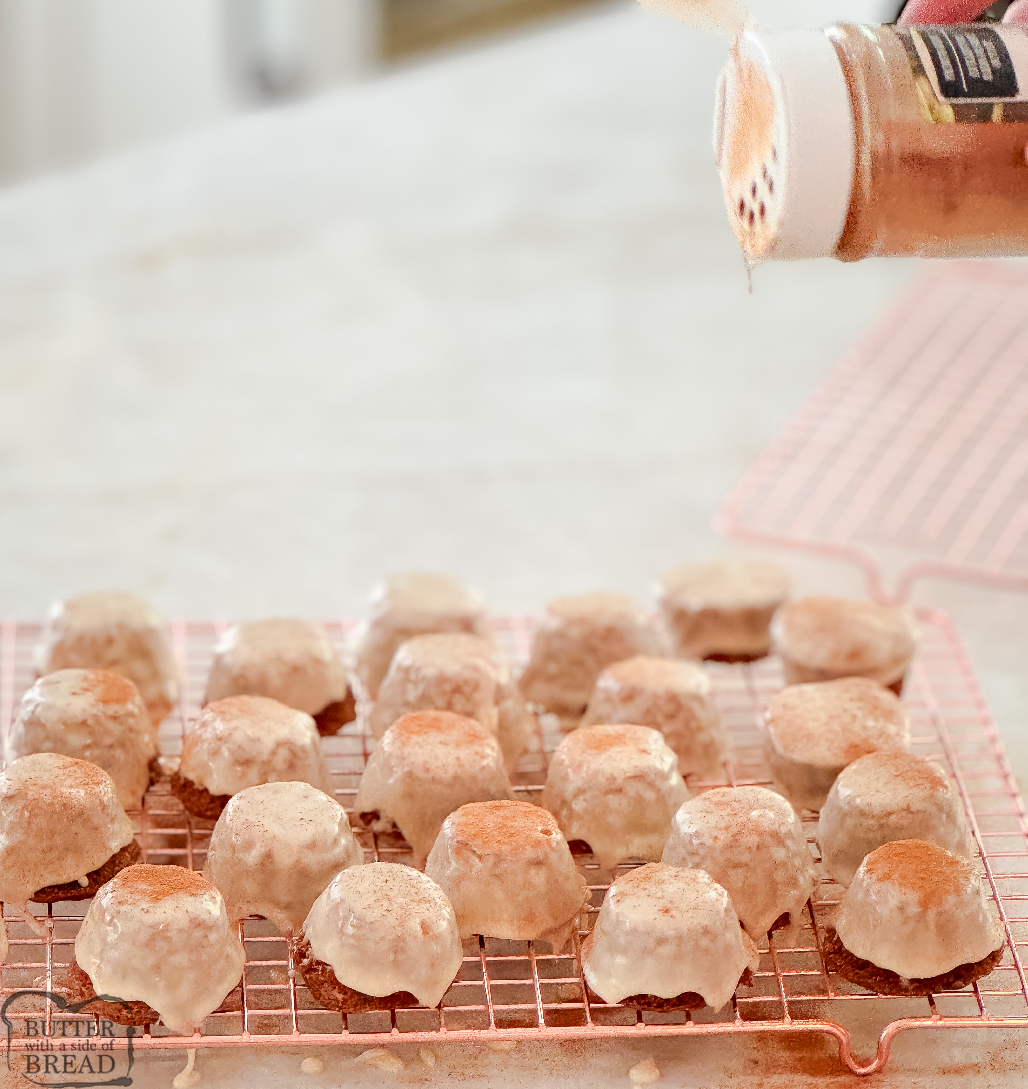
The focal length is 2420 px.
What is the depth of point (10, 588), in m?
0.873
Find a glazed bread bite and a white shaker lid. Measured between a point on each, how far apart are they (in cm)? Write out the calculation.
Glazed bread bite: at (157, 949), depth ≈ 59.9 cm
White shaker lid: at (784, 143), depth ≈ 55.5 cm
Difference in the image plane ≈ 24.4 cm
Depth difference = 59.9 - 55.5 = 4.4 cm
Total distance = √(difference in the image plane² + depth difference²) = √(24.4² + 4.4²) = 24.8 cm
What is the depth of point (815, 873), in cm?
65.7
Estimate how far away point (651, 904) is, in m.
0.614
